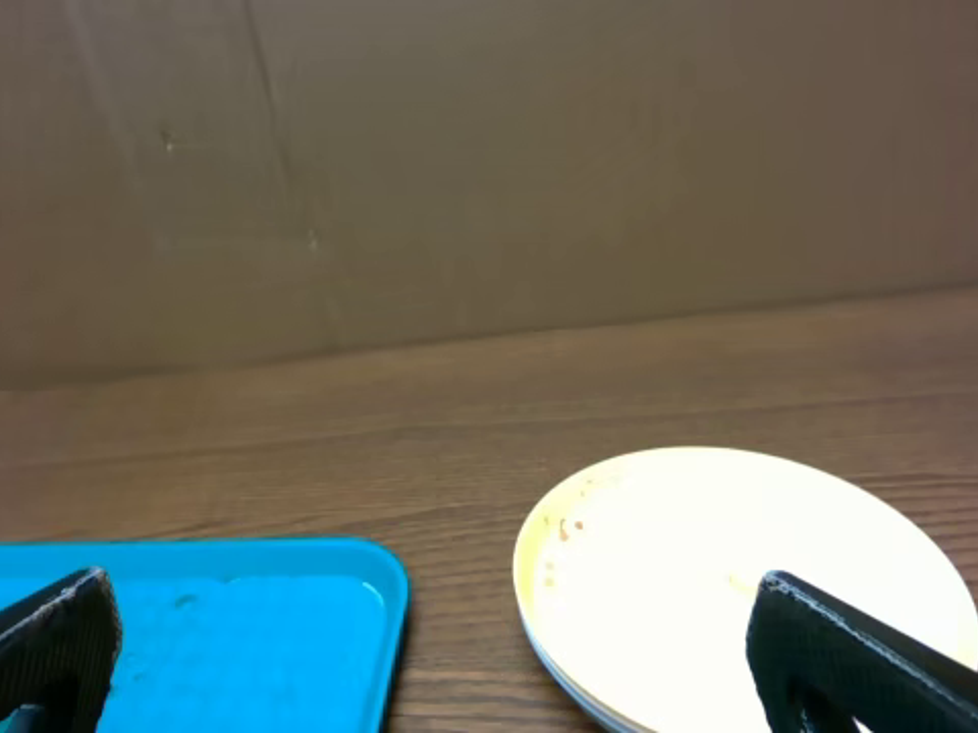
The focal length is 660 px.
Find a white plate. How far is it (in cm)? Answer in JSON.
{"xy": [655, 536], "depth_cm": 34.2}
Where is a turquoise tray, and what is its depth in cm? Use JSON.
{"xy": [261, 617], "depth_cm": 34.8}
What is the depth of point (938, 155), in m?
0.54
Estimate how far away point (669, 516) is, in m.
0.35
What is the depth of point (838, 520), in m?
0.31
